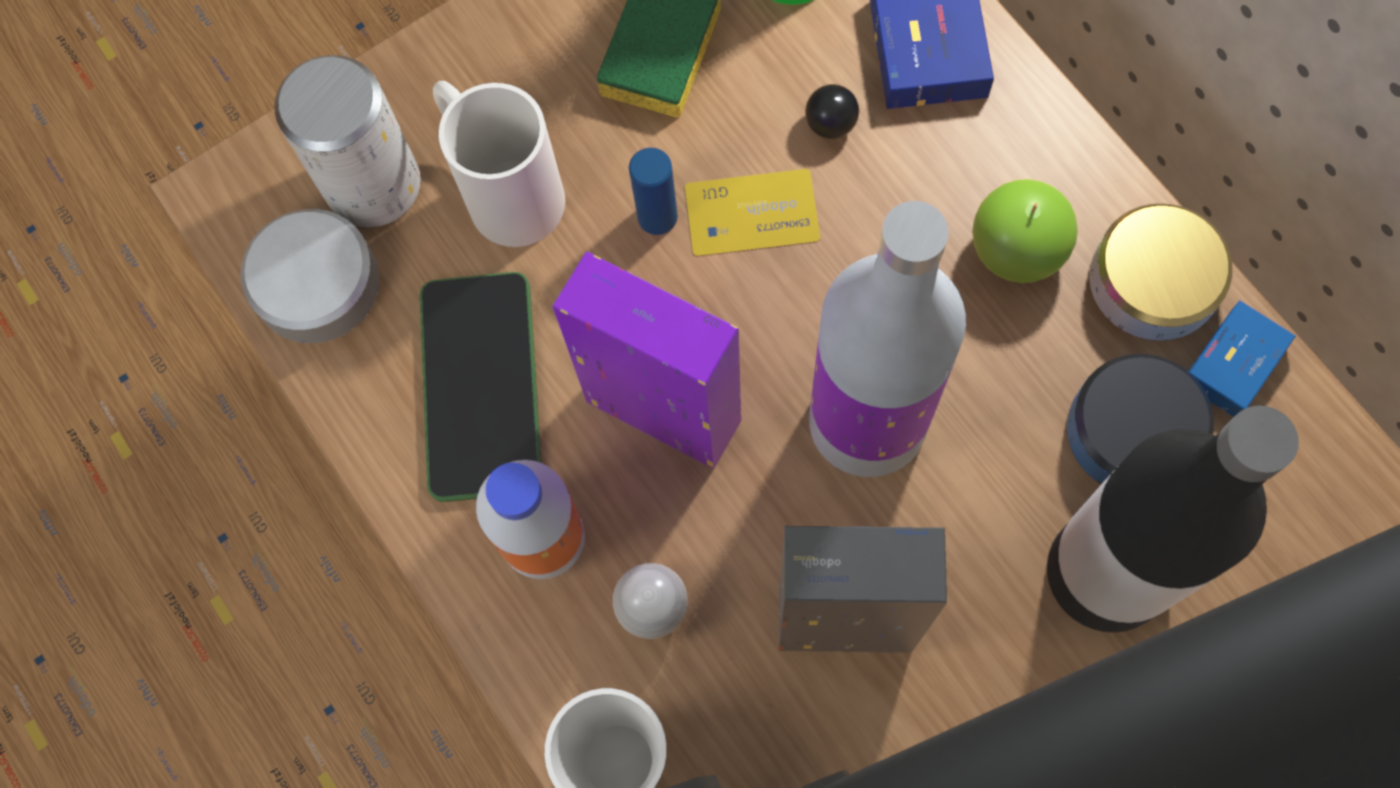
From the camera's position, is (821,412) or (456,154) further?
(456,154)

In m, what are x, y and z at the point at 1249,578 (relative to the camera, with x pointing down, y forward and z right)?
(0.114, 0.936, 0.340)

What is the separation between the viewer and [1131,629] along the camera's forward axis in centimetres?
92.8

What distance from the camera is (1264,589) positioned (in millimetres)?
436

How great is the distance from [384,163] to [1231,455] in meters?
0.555

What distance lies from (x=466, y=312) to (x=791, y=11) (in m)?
0.315

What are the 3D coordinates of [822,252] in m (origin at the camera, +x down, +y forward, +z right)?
(-0.095, 1.011, 0.082)

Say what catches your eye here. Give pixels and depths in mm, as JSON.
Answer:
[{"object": "box", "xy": [652, 358], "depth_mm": 808}, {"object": "cup", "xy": [605, 742], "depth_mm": 915}]

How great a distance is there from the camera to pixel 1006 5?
128.9 centimetres

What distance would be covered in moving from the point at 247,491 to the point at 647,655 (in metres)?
0.919

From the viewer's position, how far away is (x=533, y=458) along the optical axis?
966 millimetres

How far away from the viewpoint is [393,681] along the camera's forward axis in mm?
1646

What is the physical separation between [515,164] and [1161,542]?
51.2 cm

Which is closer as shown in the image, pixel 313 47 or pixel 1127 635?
pixel 1127 635

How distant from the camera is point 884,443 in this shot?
34.96 inches

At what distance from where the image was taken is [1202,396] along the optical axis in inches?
36.84

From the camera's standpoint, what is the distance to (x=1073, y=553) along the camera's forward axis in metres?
0.864
